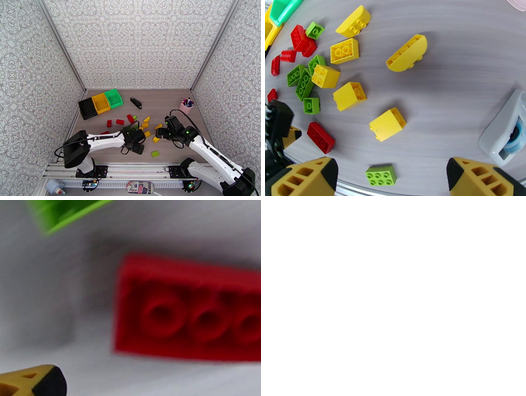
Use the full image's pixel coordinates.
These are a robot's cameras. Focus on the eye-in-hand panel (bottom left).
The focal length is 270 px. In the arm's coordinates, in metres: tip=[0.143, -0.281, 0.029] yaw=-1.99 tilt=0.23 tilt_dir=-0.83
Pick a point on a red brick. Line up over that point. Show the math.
Red brick: at (202, 311)
Where the gripper would land: (167, 357)
Error right in the picture ≈ 0.009 m
Error up in the picture ≈ 0.034 m
Picture right, in the arm's axes = (cos(yaw), sin(yaw)) = (cos(-1.99), sin(-1.99)) = (-0.407, -0.913)
Picture up, in the arm's axes = (-sin(yaw), cos(yaw)) = (0.913, -0.407)
Move = error right × picture right + error up × picture up = 0.009 × (-0.407, -0.913) + 0.034 × (0.913, -0.407) = (0.027, -0.022) m
Goal = tip + move = (0.143, -0.281) + (0.027, -0.022) = (0.170, -0.303) m
Distance to move = √(0.027² + (-0.022)²) = 0.035 m
Already lined up (within 0.02 m)? 0.035 ≥ 0.02, so no
